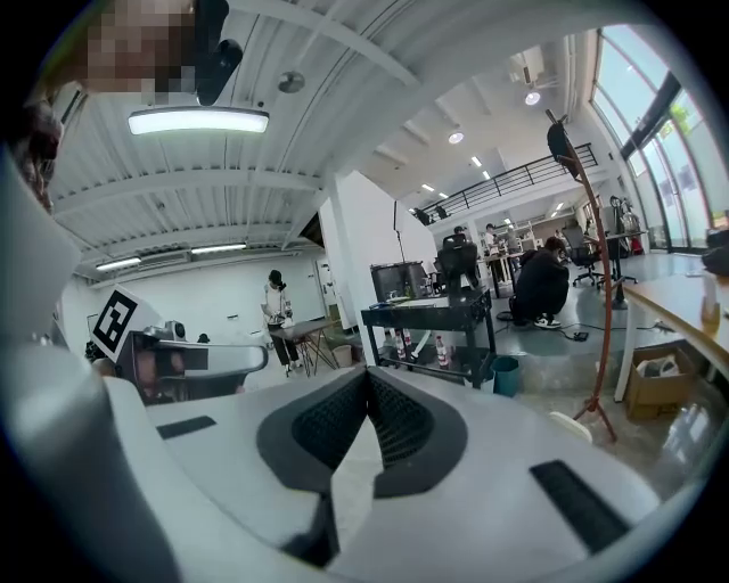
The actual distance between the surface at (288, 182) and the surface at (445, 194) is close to 6.51m.
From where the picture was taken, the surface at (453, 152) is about 4.98m away.
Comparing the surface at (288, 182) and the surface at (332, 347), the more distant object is the surface at (332, 347).
